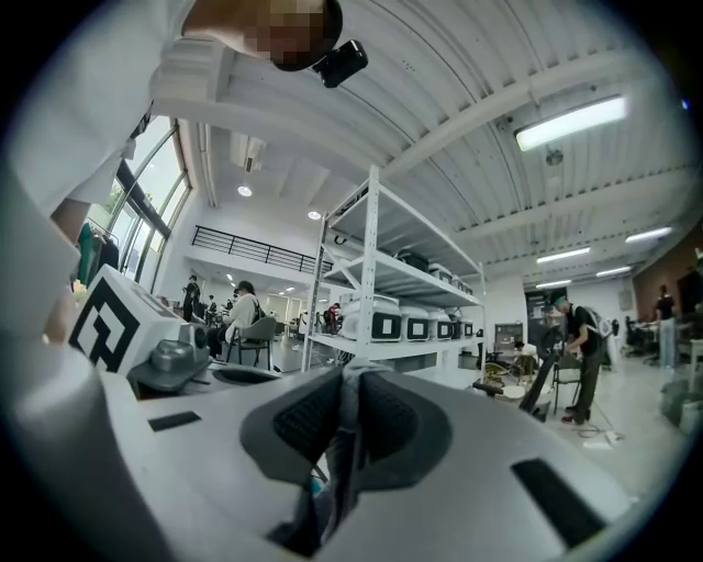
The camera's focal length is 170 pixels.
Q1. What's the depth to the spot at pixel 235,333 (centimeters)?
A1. approx. 166 centimetres

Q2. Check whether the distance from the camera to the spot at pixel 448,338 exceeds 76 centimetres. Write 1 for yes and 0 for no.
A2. 1

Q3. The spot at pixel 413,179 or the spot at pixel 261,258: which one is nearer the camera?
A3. the spot at pixel 413,179

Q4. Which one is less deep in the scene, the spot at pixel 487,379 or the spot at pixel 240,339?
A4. the spot at pixel 240,339

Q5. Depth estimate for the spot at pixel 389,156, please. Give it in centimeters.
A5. approx. 160 centimetres

